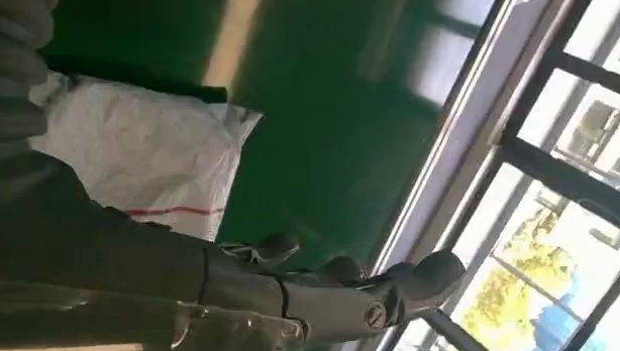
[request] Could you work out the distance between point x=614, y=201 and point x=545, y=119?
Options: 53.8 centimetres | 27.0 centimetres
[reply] 53.8 centimetres
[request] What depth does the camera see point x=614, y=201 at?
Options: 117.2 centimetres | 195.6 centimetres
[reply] 195.6 centimetres
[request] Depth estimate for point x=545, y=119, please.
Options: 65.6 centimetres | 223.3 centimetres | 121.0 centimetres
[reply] 223.3 centimetres
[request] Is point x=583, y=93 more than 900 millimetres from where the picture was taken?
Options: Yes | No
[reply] Yes
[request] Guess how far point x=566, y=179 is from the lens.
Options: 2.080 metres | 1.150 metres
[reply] 2.080 metres
